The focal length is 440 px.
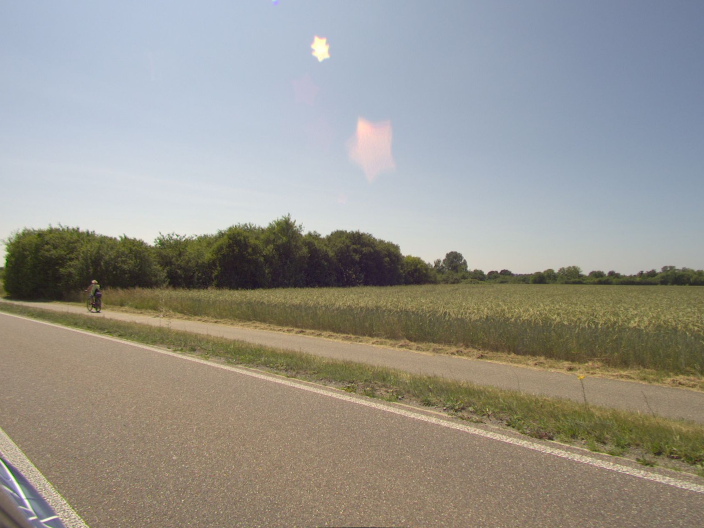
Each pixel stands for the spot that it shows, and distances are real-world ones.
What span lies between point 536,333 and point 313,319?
8104 mm

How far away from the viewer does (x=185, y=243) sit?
136ft

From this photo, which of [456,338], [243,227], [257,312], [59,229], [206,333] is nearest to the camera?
[456,338]

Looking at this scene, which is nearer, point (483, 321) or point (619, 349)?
point (619, 349)

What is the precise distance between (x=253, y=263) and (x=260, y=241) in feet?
21.9

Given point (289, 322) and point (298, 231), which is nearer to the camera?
point (289, 322)

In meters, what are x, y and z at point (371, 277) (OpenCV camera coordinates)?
(2.37, 1.58, 52.56)

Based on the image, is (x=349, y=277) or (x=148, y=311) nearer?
(x=148, y=311)

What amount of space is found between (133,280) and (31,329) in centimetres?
2441

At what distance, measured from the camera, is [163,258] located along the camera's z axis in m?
39.0

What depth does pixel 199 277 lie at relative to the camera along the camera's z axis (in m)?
39.8

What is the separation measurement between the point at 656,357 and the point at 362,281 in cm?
4031

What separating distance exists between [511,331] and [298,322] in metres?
8.31

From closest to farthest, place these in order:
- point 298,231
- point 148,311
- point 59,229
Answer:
point 148,311
point 59,229
point 298,231

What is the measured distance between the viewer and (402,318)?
13.7m

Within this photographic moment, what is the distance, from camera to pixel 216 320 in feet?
67.0

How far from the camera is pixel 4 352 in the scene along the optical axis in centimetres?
843

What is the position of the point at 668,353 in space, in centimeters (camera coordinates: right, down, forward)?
(658, 180, 899)

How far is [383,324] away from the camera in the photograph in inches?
555

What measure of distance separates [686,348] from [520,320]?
348cm

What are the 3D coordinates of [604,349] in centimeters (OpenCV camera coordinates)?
(573, 188, 984)

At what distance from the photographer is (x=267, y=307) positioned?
18644 millimetres

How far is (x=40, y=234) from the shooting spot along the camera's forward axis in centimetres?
3751
